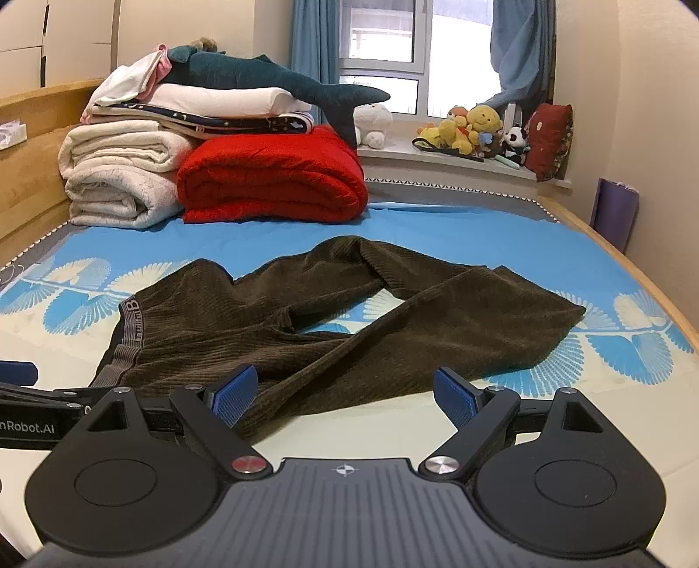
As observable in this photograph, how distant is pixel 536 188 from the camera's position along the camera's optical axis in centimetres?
131.3

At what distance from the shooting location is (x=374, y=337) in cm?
49.4

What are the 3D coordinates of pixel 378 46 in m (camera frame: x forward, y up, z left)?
(1.723, 1.622, -0.171)

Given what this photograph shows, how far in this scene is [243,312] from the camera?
0.537 metres

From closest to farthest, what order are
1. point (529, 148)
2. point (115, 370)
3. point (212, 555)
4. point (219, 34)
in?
1. point (212, 555)
2. point (115, 370)
3. point (219, 34)
4. point (529, 148)

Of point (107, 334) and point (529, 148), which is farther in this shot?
point (529, 148)

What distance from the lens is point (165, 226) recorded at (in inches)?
36.27

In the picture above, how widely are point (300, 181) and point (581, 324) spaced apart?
2.591 ft

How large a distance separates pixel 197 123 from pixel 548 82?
185.6 cm

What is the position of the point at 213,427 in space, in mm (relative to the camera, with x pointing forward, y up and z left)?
(71, -34, 35)

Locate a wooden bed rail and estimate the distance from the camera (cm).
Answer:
[612, 253], 82.2 cm

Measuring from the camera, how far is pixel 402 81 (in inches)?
73.01

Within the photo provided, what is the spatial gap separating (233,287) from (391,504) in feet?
1.986

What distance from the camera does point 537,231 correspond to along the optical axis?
99.6 cm

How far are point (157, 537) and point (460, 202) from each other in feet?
4.234

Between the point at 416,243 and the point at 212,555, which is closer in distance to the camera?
the point at 212,555

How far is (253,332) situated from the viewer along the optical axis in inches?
19.45

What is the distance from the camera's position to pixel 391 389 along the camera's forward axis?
43.1 cm
